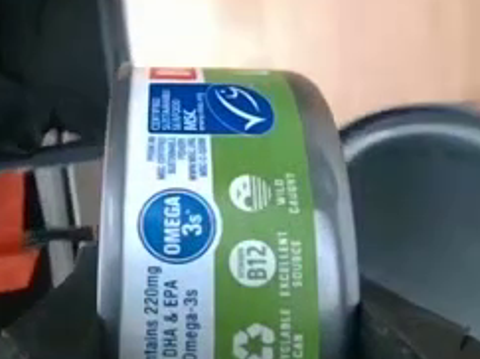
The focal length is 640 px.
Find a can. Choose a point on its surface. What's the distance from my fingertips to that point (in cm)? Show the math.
Where the fingertips would meet: pixel (215, 280), depth ~ 10.9 cm
Can: pixel (230, 269), depth ~ 8.3 cm
Forward = object depth - fingertip depth = 8.3 - 10.9 = -2.6 cm
Right of the fingertips ~ -0.1 cm
Down from the fingertips ~ -0.6 cm
Distance = sqrt(forward**2 + right**2 + down**2) = sqrt((-2.6)**2 + (-0.1)**2 + (-0.6)**2) = 2.7 cm
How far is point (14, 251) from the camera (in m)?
1.973
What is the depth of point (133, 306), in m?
0.081
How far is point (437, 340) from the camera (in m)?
0.073
